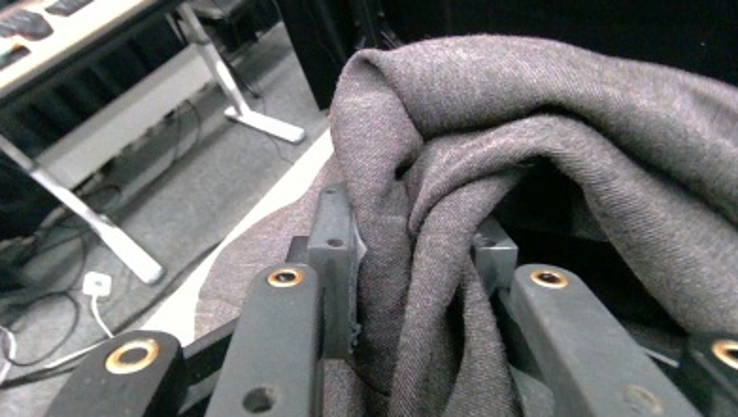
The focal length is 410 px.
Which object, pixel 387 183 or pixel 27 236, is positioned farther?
pixel 27 236

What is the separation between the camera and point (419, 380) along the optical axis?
0.255ft

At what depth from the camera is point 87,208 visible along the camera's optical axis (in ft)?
4.743

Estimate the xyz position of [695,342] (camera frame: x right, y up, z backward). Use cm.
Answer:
(5.0, -2.0, -6.2)

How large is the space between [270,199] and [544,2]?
0.857 metres

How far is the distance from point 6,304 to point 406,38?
173.6 centimetres

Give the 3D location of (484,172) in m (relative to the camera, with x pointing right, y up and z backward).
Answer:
(0.024, 0.008, -0.087)

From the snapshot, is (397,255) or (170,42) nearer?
(397,255)

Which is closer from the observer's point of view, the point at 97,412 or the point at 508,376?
the point at 97,412

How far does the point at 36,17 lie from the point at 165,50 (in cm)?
96.0

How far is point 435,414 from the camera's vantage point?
0.260ft

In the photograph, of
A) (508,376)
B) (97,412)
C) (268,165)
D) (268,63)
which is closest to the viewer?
(97,412)

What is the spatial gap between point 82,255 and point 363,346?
1.827m

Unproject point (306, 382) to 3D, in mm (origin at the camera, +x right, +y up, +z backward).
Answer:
(-8, -22, -52)

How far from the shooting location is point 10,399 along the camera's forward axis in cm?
121.5

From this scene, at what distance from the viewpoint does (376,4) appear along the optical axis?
1.301 meters

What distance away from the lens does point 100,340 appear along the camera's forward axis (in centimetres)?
127.1

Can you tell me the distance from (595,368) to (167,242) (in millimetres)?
1630

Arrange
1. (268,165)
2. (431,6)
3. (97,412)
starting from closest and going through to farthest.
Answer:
(97,412)
(431,6)
(268,165)

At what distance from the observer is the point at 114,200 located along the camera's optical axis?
173.1cm

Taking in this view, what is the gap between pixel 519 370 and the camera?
2.98 inches

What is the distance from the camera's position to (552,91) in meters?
0.086

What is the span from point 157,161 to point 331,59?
3.136 ft
